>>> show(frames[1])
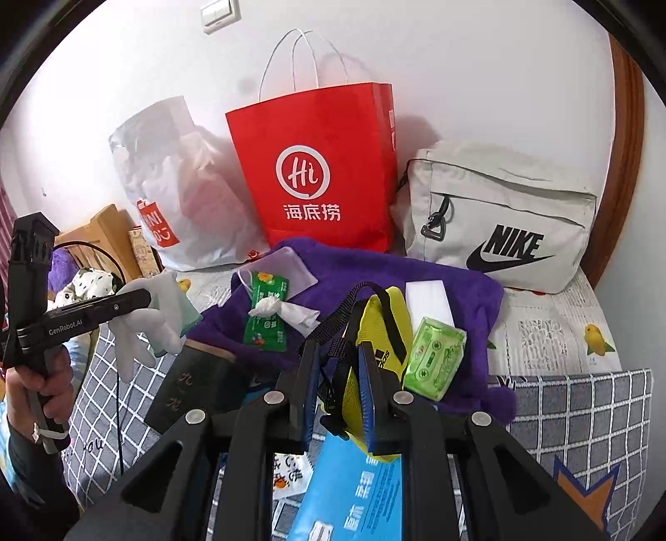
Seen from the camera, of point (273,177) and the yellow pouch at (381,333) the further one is point (273,177).
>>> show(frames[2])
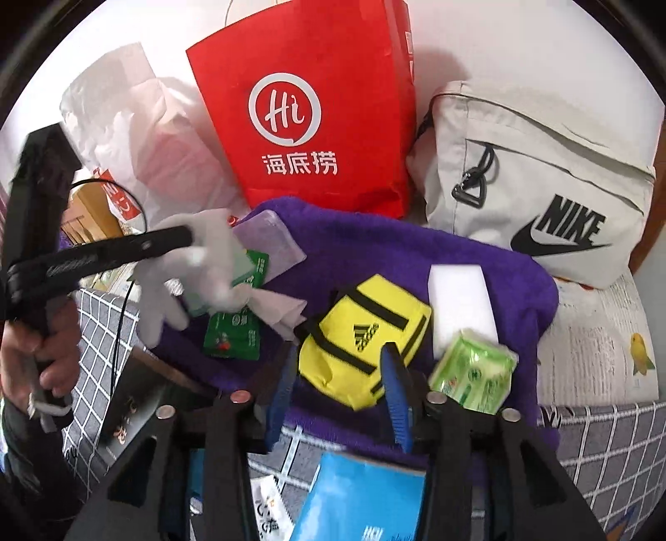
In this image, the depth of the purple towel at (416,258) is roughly 25.7 centimetres.
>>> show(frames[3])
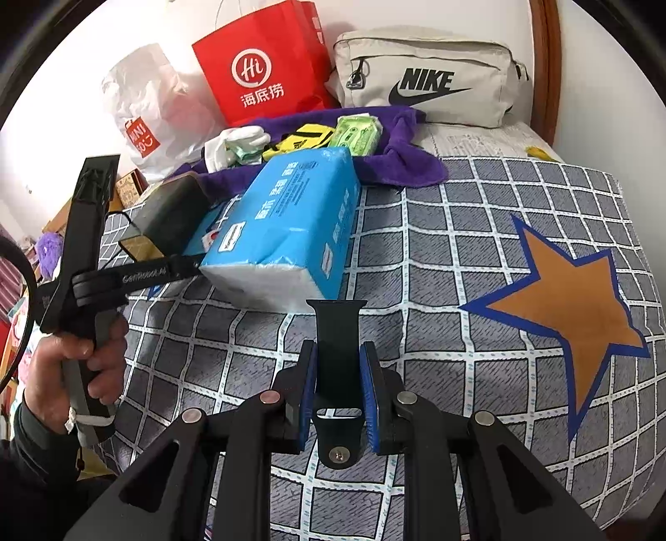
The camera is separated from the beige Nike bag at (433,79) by 29.6 centimetres.
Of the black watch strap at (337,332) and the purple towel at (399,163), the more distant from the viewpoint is the purple towel.
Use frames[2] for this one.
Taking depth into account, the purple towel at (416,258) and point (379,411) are 15.6 centimetres apart.
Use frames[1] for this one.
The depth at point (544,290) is 31.2 centimetres.
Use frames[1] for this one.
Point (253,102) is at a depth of 39.2 centimetres.
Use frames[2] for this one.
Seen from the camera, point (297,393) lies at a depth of 19.7 centimetres.
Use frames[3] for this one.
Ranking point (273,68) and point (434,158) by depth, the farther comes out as point (273,68).
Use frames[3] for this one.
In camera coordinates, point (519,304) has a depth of 15.0 centimetres.
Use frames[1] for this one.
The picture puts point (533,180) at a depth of 26.6 centimetres.
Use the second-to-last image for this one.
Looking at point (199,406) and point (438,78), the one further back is point (438,78).
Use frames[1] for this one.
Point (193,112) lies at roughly 41.4 centimetres from the camera.
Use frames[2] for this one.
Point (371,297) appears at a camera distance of 21.1 centimetres.
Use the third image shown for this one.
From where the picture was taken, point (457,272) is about 18.0 centimetres away.
